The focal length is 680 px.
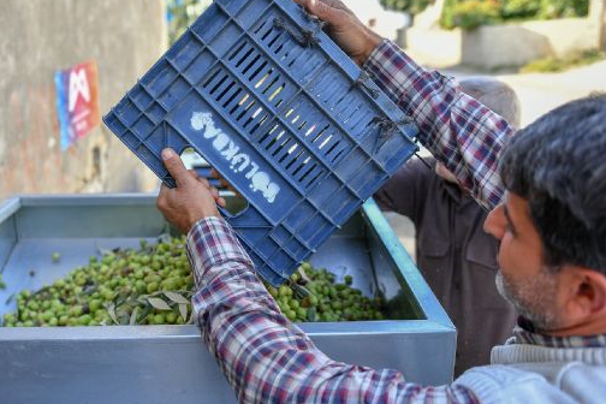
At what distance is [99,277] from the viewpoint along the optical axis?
255cm

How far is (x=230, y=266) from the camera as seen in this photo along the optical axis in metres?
1.59

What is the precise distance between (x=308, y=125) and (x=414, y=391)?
38.7 inches

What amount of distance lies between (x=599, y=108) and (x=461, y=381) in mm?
554

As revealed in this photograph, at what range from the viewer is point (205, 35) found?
1991mm

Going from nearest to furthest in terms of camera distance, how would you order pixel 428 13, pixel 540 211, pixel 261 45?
pixel 540 211 < pixel 261 45 < pixel 428 13

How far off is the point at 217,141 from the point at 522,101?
14112 mm

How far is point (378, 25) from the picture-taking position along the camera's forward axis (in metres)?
25.1

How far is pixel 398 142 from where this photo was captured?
2046 millimetres

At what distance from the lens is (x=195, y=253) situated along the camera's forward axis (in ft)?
5.52

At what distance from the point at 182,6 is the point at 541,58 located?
1094 cm

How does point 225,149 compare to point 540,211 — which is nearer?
point 540,211

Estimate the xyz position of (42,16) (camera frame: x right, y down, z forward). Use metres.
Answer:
(-2.09, -1.49, 5.43)

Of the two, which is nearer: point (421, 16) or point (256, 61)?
point (256, 61)

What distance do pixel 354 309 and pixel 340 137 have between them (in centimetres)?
64

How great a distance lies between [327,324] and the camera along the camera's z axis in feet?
5.97

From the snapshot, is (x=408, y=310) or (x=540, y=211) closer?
(x=540, y=211)

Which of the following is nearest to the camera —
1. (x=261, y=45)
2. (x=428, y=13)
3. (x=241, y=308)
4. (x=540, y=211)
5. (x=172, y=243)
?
(x=540, y=211)

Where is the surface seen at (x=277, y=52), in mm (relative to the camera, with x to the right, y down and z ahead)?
(-77, -443, 2023)

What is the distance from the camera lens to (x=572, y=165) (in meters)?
1.17

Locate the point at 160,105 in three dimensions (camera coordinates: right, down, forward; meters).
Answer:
(-0.42, -0.28, 1.99)

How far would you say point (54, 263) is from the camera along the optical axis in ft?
9.42

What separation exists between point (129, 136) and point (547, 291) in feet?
4.12
